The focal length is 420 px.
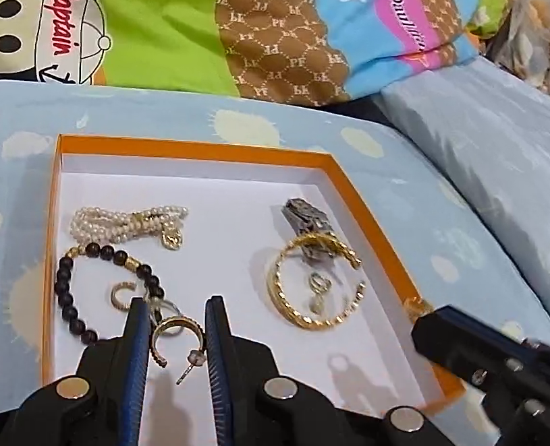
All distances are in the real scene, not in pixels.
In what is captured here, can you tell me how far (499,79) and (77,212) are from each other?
90.7cm

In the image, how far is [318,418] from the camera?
7.2cm

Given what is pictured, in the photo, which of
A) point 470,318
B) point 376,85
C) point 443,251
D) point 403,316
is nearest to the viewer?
point 470,318

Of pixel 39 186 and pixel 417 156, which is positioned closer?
pixel 39 186

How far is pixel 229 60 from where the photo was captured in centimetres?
45.8

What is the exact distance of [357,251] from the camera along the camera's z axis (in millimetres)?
299

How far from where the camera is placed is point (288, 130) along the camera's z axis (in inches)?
15.75

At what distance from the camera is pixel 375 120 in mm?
539

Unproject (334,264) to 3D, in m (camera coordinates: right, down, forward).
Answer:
(0.042, 0.028, 0.286)

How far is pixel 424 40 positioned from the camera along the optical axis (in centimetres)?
60.9

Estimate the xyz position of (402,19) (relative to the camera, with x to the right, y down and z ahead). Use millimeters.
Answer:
(223, -317, 596)

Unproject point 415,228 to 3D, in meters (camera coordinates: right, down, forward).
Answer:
(0.126, 0.006, 0.356)

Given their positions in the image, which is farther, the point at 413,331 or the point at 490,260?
the point at 490,260

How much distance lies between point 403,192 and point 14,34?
40.5 centimetres

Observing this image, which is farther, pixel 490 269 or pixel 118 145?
pixel 490 269

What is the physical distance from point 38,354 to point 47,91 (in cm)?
24.9

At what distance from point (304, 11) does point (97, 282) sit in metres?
0.434

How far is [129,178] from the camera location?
271mm

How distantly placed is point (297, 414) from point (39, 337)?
0.155 meters

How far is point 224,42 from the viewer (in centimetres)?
44.1

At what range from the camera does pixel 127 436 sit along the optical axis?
0.220ft

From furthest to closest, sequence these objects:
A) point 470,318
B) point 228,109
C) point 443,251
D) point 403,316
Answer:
point 228,109, point 443,251, point 403,316, point 470,318

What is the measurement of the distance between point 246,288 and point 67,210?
0.119 metres
